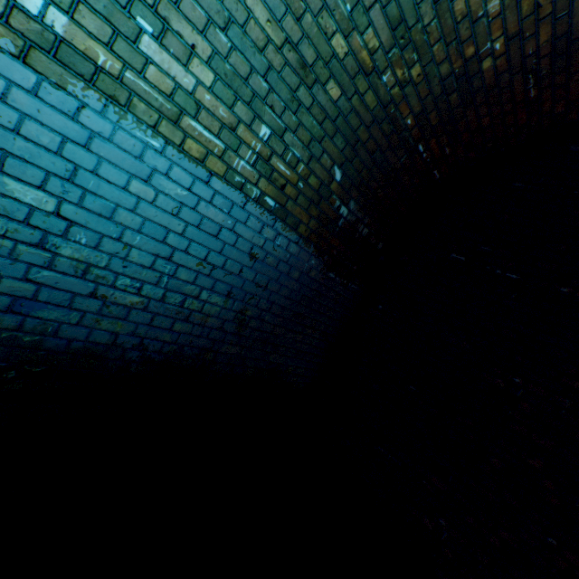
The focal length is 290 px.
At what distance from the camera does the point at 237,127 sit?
185cm

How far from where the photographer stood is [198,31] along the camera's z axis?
1.53m

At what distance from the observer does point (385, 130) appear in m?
2.50

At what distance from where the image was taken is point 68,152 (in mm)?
1413

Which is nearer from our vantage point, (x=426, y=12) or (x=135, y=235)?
(x=135, y=235)

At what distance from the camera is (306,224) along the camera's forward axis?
252 centimetres

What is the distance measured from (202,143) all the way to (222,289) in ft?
3.30

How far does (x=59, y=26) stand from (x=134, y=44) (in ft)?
0.96

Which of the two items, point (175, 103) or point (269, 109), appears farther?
point (269, 109)

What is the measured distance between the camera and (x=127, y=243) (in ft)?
5.63

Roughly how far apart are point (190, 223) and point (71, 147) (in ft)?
2.27

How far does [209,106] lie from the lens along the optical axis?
171 cm

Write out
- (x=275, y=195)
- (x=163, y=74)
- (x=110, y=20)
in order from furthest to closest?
1. (x=275, y=195)
2. (x=163, y=74)
3. (x=110, y=20)

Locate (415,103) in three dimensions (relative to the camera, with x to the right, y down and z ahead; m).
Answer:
(1.06, -1.56, 2.42)

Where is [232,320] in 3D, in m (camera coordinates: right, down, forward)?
(-0.48, 0.26, 2.40)

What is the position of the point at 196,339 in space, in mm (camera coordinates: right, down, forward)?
(-721, 390, 2250)

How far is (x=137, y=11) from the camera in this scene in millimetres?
1369

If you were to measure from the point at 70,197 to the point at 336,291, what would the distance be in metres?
2.39

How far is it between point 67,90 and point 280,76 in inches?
46.7

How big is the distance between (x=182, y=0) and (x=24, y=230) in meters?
1.38

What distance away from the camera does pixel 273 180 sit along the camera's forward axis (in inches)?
85.1

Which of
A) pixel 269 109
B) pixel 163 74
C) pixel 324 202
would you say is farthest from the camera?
pixel 324 202

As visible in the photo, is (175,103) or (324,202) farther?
(324,202)
